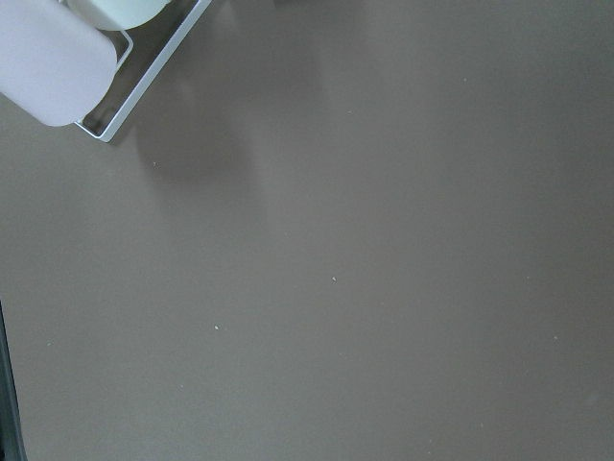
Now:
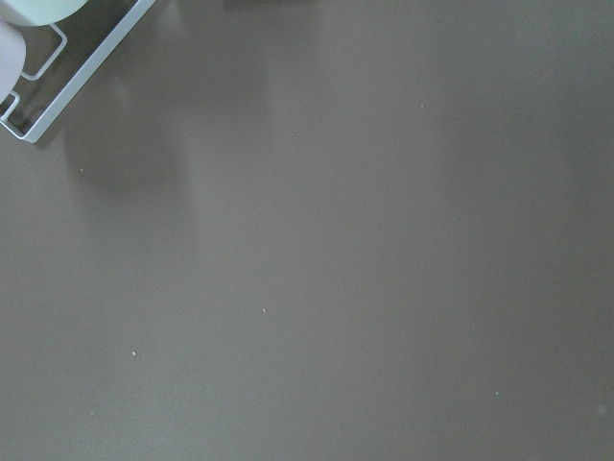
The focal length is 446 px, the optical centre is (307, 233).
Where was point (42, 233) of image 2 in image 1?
[123, 224]
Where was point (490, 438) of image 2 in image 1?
[551, 378]
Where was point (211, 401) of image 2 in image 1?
[291, 365]
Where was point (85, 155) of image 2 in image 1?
[157, 149]
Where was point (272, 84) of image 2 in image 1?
[325, 70]
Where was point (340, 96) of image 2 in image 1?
[388, 76]
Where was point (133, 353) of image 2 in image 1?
[216, 327]
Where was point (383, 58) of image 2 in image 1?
[426, 38]
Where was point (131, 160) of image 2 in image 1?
[200, 151]
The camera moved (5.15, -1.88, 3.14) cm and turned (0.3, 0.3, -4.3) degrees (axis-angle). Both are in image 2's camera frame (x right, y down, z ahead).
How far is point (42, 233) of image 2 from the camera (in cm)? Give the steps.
Match in image 1: (123, 224)
Lens distortion: small
Corrected for the turn = (123, 224) rotated by (-0.3, -0.3, 4.3) degrees = (121, 212)
Disparity in x = 121 - 42 = 79 px
Pixels from centre = 121 - 307 = -186 px
Depth = (focal length * move right - pixels from centre * move ahead) / disparity = (446 * 5.15 - (-186) * 3.14) / 79 = (2296.9 - (-584.04)) / 79 = 2880.94 / 79 = 36.5 cm
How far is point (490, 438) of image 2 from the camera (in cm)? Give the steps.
Match in image 1: (551, 378)
Lens distortion: small
Corrected for the turn = (551, 378) rotated by (-0.3, -0.3, 4.3) degrees = (537, 398)
Disparity in x = 537 - 490 = 47 px
Pixels from centre = 537 - 307 = 230 px
Depth = (focal length * move right - pixels from centre * move ahead) / disparity = (446 * 5.15 - 230 * 3.14) / 47 = (2296.9 - 722.2) / 47 = 1574.7 / 47 = 33.5 cm
